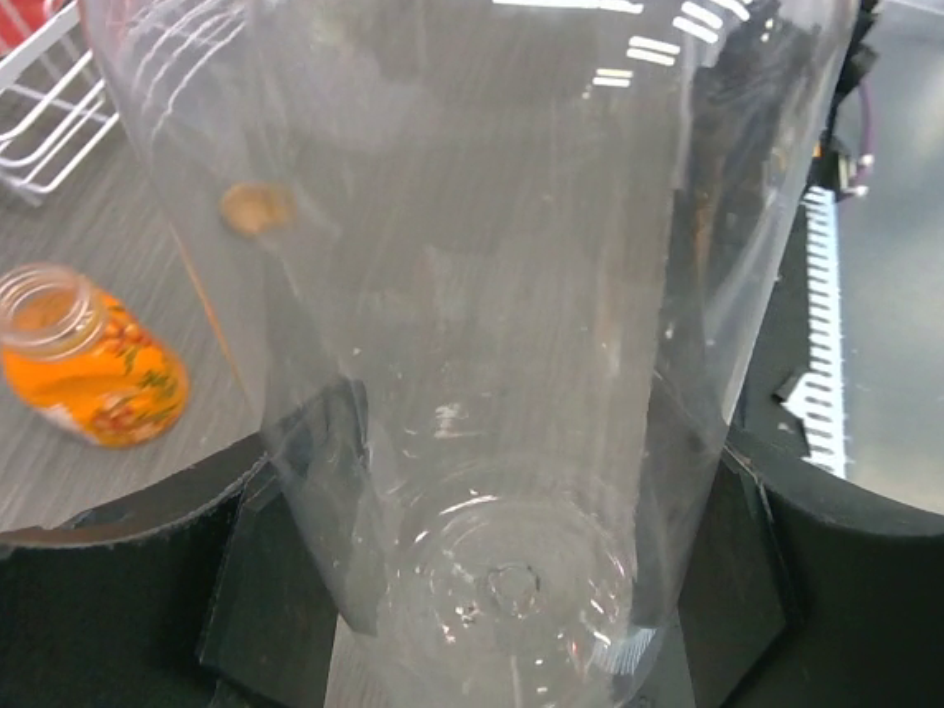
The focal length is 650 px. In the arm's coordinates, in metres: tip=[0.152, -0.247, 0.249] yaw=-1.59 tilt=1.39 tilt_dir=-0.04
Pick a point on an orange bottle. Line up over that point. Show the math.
Orange bottle: at (80, 360)
Going straight down, the gripper lands at: (465, 558)
Error right in the picture ≈ -0.175 m
Error up in the picture ≈ 0.065 m
Picture right, in the arm's axes = (cos(yaw), sin(yaw)) = (cos(-1.59), sin(-1.59)) = (-0.019, -1.000)
Picture up, in the arm's axes = (-sin(yaw), cos(yaw)) = (1.000, -0.019)
Move = error right × picture right + error up × picture up = -0.175 × (-0.019, -1.000) + 0.065 × (1.000, -0.019) = (0.068, 0.174) m
Target = tip + move = (0.152, -0.247) + (0.068, 0.174) = (0.220, -0.073) m
Length of the move = √(0.068² + 0.174²) = 0.187 m
Lined up before the move (within 0.02 m)? 0.187 ≥ 0.02, so no
